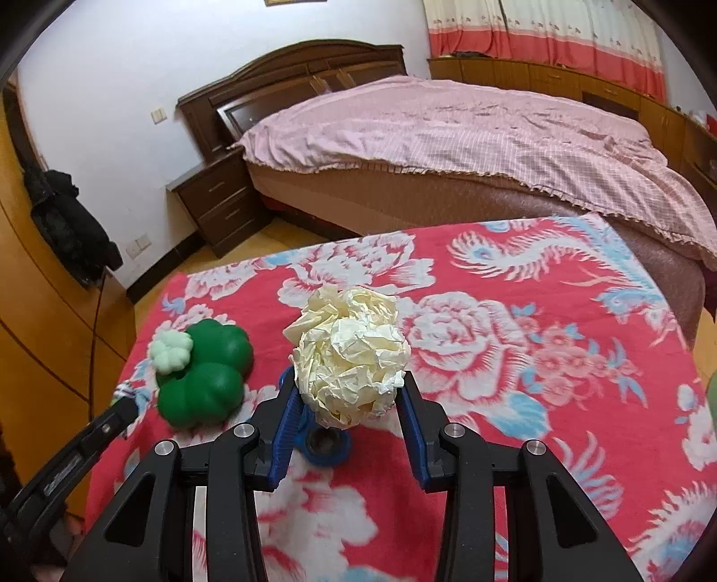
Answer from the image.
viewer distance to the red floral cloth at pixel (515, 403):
132 mm.
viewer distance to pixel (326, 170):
864 mm.
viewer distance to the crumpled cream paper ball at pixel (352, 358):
104 mm.
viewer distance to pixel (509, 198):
484 mm.
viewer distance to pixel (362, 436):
145 mm.
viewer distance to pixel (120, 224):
1180 mm.
